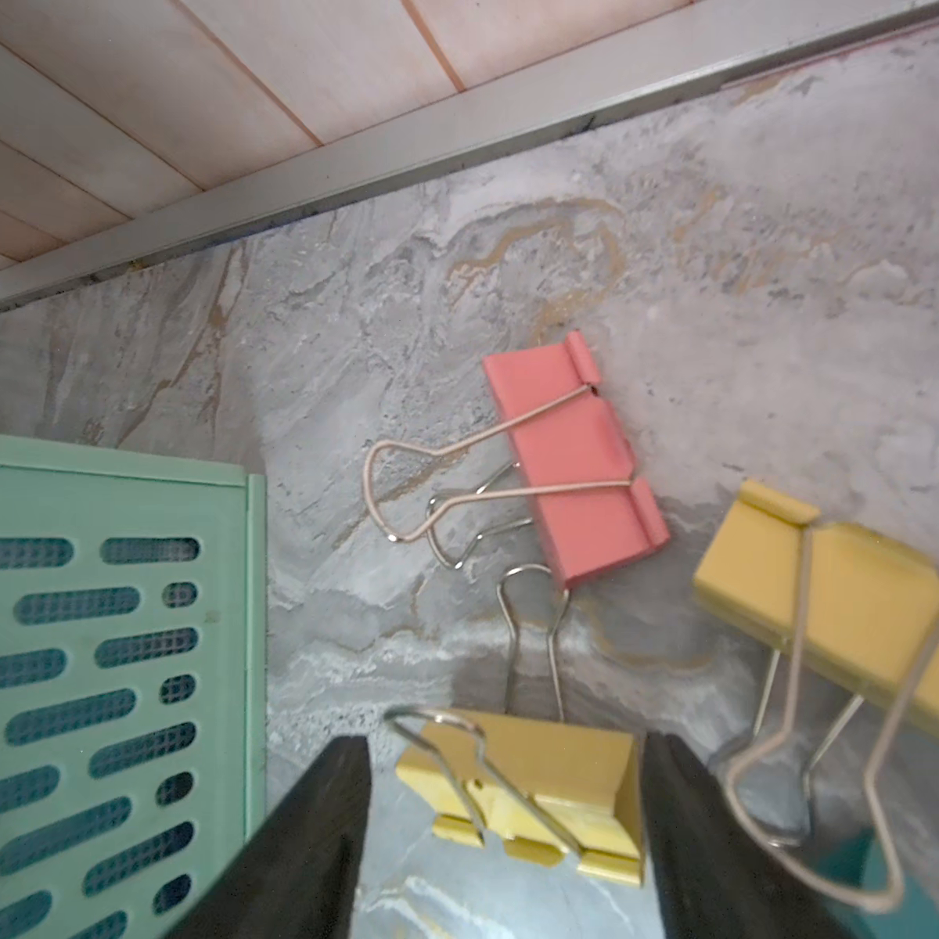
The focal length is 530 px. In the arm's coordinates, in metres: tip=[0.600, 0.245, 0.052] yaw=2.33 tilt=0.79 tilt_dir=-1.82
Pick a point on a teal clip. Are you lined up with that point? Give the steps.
Teal clip: pixel (870, 877)
Going straight down, the gripper lands at: (573, 721)
Offset right in the image ≈ 0.055 m
Offset up in the image ≈ -0.018 m
Image right, in the arm's axes = (cos(yaw), sin(yaw)) = (cos(2.33), sin(2.33)) = (-0.688, 0.725)
Image up, in the arm's axes = (-sin(yaw), cos(yaw)) = (-0.725, -0.688)
Move = offset right × image right + offset up × image up = 0.055 × (-0.688, 0.725) + (-0.018) × (-0.725, -0.688) = (-0.025, 0.052) m
Target = tip + move = (0.600, 0.245) + (-0.025, 0.052) = (0.575, 0.297) m
Distance to move = √((-0.025)² + 0.052²) = 0.058 m
Lined up (within 0.02 m)? 0.058 ≥ 0.02, so no
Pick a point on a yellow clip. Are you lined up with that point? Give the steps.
Yellow clip: pixel (544, 780)
Going straight down, the gripper lands at: (573, 721)
Offset right in the image ≈ 0.002 m
Offset up in the image ≈ -0.006 m
Image right, in the arm's axes = (cos(yaw), sin(yaw)) = (cos(2.33), sin(2.33)) = (-0.688, 0.725)
Image up, in the arm's axes = (-sin(yaw), cos(yaw)) = (-0.725, -0.688)
Move = offset right × image right + offset up × image up = 0.002 × (-0.688, 0.725) + (-0.006) × (-0.725, -0.688) = (0.003, 0.006) m
Target = tip + move = (0.600, 0.245) + (0.003, 0.006) = (0.603, 0.251) m
Distance to move = √(0.003² + 0.006²) = 0.007 m
Lined up (within 0.02 m)? 0.007 < 0.02, so yes
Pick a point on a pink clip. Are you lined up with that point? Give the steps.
Pink clip: pixel (574, 463)
Going straight down, the gripper lands at: (573, 721)
Offset right in the image ≈ 0.007 m
Offset up in the image ≈ 0.053 m
Image right, in the arm's axes = (cos(yaw), sin(yaw)) = (cos(2.33), sin(2.33)) = (-0.688, 0.725)
Image up, in the arm's axes = (-sin(yaw), cos(yaw)) = (-0.725, -0.688)
Move = offset right × image right + offset up × image up = 0.007 × (-0.688, 0.725) + 0.053 × (-0.725, -0.688) = (-0.043, -0.031) m
Target = tip + move = (0.600, 0.245) + (-0.043, -0.031) = (0.557, 0.214) m
Distance to move = √((-0.043)² + (-0.031)²) = 0.053 m
Lined up (within 0.02 m)? 0.053 ≥ 0.02, so no
